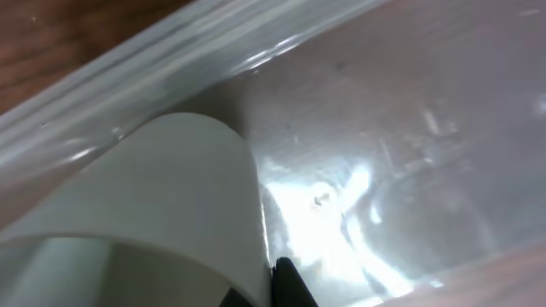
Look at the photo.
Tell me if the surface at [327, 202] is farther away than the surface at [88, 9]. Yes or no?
Yes
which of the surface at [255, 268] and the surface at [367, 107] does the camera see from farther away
The surface at [367, 107]
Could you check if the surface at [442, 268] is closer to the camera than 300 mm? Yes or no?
Yes
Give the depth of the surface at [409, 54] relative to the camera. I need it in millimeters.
154 mm
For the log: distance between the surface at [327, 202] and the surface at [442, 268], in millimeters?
86 mm
